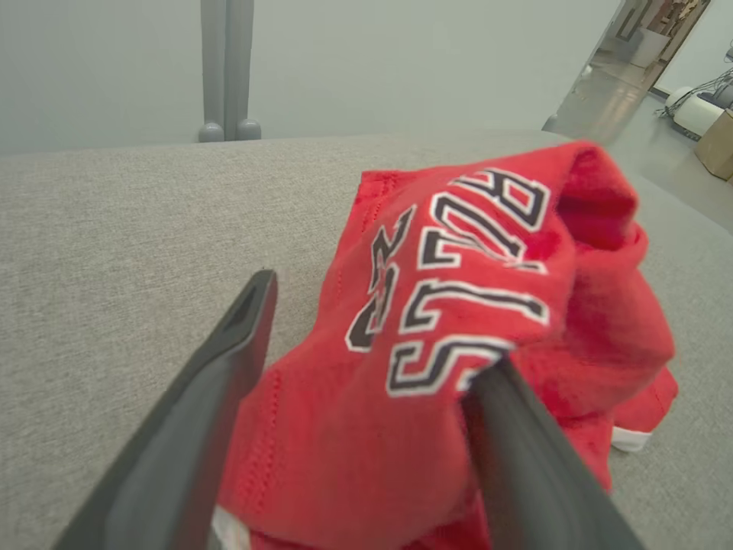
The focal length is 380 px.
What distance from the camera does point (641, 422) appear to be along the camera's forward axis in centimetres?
17.3

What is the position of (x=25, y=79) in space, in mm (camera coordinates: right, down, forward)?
(-408, -235, 396)

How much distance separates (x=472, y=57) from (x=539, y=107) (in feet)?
1.210

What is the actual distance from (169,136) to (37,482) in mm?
550

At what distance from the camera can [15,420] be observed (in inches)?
4.63

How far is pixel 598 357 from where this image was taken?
11.1cm

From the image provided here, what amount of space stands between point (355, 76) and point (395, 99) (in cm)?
12.0

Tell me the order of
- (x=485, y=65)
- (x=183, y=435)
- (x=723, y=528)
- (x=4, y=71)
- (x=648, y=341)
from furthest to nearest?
(x=485, y=65) → (x=4, y=71) → (x=723, y=528) → (x=648, y=341) → (x=183, y=435)

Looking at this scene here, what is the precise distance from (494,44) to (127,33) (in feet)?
2.345

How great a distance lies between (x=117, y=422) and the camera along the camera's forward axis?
127 mm

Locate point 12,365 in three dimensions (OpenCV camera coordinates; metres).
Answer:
(-0.133, 0.035, 0.129)

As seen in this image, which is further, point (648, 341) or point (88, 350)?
point (88, 350)

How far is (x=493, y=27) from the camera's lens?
2.524ft

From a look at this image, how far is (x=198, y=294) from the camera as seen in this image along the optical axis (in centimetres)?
17.3

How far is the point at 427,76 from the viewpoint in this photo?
756 mm

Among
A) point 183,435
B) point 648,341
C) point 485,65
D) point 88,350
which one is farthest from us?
point 485,65

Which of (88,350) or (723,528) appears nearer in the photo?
(88,350)

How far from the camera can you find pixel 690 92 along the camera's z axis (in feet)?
9.720

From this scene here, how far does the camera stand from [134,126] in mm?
502

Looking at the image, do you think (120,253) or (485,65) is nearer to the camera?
(120,253)

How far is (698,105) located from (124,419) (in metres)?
3.930

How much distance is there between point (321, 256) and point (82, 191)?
0.500ft

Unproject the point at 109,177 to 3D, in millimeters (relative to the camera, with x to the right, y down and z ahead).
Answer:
(-168, -64, 230)
